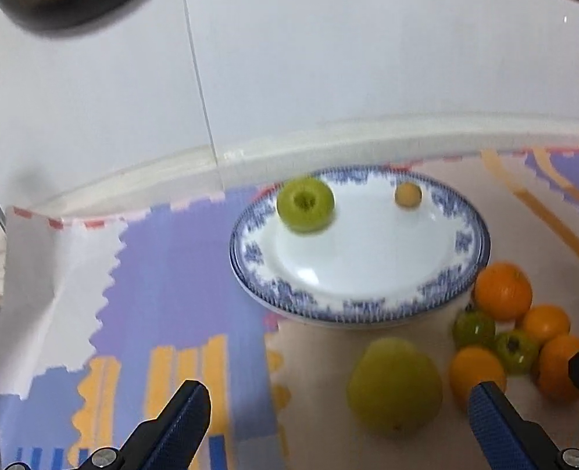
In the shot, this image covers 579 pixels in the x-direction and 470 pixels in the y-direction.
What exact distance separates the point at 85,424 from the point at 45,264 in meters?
0.199

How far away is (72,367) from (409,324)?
261 mm

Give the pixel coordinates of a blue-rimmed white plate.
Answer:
[285, 294]

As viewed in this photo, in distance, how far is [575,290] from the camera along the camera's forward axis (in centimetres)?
21.7

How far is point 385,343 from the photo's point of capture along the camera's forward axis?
167 millimetres

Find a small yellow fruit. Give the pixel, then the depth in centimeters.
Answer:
[408, 196], 32.1 centimeters

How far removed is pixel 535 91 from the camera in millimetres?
363

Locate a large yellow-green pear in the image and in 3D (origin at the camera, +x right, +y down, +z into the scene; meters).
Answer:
(394, 386), at (0.047, 0.068, 0.147)

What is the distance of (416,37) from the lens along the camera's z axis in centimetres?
32.5

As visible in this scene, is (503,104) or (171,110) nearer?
(171,110)

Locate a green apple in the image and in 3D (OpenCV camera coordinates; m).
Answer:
[306,204], at (0.014, -0.026, 0.302)

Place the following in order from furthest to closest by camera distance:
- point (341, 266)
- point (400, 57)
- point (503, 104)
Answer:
point (503, 104)
point (400, 57)
point (341, 266)

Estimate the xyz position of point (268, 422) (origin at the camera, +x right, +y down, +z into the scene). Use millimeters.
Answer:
(-14, 105, 182)

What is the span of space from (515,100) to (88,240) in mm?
539

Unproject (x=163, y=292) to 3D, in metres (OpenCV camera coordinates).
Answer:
(-0.108, 0.045, 0.287)

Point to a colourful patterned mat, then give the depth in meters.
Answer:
(181, 312), 0.265 meters

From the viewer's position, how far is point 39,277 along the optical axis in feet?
0.999

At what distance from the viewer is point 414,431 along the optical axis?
0.533ft

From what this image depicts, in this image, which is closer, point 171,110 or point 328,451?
point 328,451

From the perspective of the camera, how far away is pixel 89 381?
0.729 feet

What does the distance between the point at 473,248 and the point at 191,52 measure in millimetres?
316

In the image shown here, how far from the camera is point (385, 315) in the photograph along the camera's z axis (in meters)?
0.216
